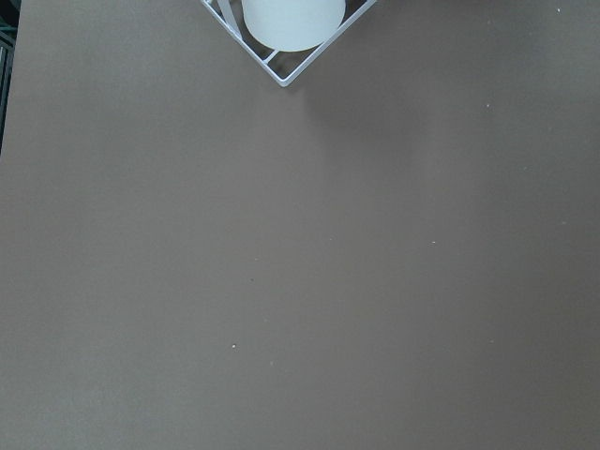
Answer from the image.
Measured in 3D, the distance from the point at (57,300) to the point at (217,374) is 15.3 centimeters.
Measured in 3D, the distance from the point at (63,174) to the point at (2,413) is 21.5 centimeters.
Measured in 3D, the distance from the point at (323,29) to the point at (547,225) is 24.9 centimeters.
From the lens, the point at (63,174) is about 38.2 centimeters away.
The point at (57,300) lies at roughly 37.9 centimeters from the camera.
From the lens, the point at (2,413) is about 37.6 centimeters away.
